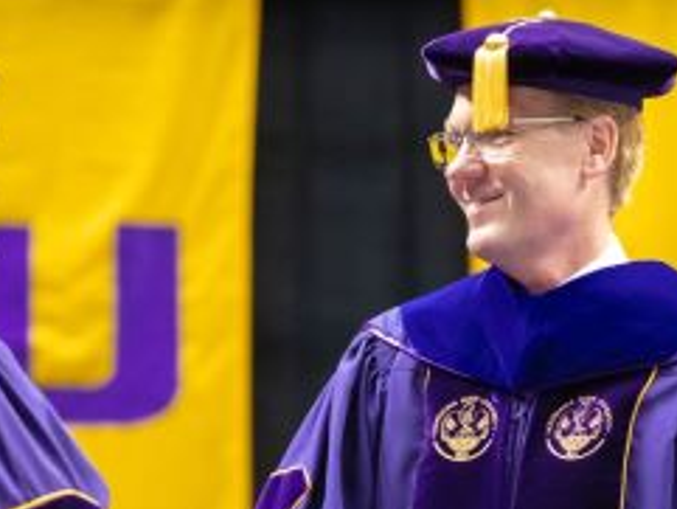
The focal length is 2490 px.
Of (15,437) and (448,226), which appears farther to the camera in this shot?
(448,226)

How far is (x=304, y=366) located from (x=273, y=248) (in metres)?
0.42

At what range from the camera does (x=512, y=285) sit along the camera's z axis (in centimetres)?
392

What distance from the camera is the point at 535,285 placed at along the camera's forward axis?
3888 millimetres

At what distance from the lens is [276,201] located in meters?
8.51

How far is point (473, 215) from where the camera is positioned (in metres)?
3.87

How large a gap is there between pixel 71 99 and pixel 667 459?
4948mm

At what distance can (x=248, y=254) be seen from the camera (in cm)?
840

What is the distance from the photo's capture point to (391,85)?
335 inches

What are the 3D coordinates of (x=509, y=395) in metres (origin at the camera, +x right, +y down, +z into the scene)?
(0.26, 0.22, 3.81)

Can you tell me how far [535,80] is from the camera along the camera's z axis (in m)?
3.82

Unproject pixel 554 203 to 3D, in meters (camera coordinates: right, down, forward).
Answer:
(0.33, -0.08, 3.82)

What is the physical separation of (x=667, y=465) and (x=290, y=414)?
15.9 feet

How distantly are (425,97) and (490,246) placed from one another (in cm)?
467

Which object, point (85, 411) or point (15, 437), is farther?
point (85, 411)

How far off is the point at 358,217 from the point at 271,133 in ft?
1.36

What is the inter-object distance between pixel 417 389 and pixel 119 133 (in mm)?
4579

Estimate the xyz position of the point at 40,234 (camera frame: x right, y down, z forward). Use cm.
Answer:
(-99, -6, 832)

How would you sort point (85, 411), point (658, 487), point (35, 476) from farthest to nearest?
point (85, 411) → point (658, 487) → point (35, 476)

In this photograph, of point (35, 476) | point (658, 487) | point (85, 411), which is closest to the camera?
point (35, 476)

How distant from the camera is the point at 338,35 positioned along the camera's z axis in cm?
853

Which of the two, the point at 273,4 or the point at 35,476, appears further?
the point at 273,4

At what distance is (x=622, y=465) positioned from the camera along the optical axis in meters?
3.69
